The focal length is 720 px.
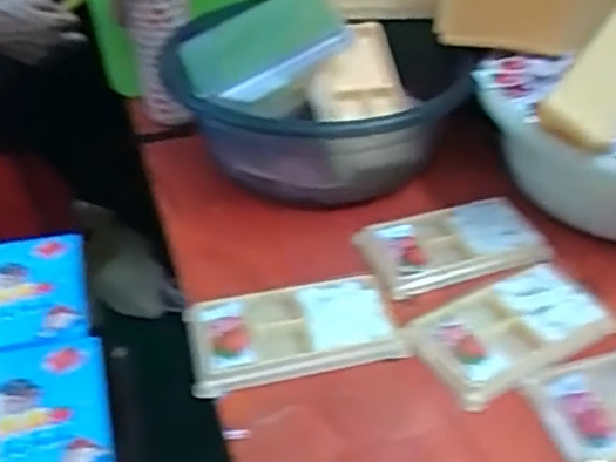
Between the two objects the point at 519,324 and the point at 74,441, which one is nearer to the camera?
the point at 519,324

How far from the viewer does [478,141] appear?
602 mm

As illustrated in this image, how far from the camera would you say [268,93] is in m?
0.620

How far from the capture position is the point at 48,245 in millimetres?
791

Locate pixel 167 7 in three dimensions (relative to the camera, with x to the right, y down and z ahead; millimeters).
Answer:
(-125, -200, 662)

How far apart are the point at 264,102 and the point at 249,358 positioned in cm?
25.1

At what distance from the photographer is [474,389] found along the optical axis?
17.56 inches

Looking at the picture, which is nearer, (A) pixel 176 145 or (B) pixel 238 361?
(B) pixel 238 361

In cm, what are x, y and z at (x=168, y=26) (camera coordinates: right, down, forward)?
(-12.7, -18.8, 68.1)

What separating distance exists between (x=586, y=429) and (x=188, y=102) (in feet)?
1.226

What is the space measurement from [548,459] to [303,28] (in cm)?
36.5

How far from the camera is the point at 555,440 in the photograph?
0.414 metres

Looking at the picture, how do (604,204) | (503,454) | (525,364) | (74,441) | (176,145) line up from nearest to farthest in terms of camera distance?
(503,454) → (525,364) → (604,204) → (74,441) → (176,145)

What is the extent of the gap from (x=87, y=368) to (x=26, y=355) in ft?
0.196

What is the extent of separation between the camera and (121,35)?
0.697m

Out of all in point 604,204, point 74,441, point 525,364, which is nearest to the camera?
point 525,364

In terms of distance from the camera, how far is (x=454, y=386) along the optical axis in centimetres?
45.4

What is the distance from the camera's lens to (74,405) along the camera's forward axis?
62.1 centimetres

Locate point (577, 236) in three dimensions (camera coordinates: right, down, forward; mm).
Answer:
(219, 4, 567)

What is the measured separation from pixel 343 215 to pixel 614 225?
0.716ft

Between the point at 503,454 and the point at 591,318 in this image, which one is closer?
the point at 503,454

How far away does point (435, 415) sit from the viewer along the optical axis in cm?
43.8

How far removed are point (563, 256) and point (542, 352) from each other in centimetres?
12.6
